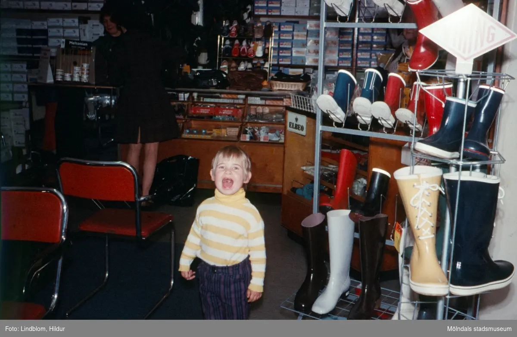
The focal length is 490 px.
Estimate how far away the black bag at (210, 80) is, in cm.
464.1
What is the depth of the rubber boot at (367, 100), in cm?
216.0
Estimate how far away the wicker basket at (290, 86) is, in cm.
451.2
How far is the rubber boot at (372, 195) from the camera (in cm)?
218.4
